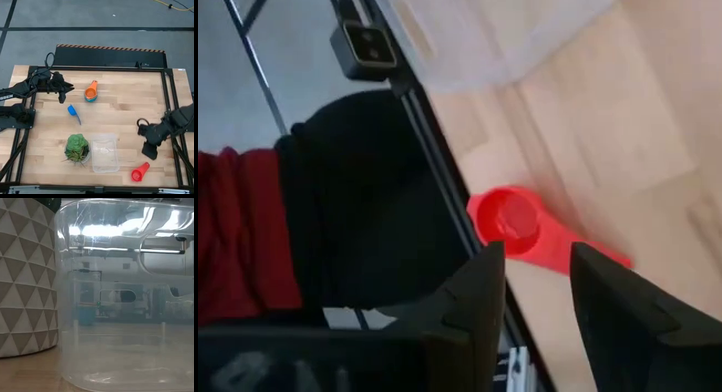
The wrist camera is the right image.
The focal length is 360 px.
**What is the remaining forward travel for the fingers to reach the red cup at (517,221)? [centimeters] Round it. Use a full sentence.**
Along the tool axis, the red cup at (517,221) sits beyond the tool tip by 19 centimeters.

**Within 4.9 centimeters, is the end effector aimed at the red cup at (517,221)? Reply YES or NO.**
NO

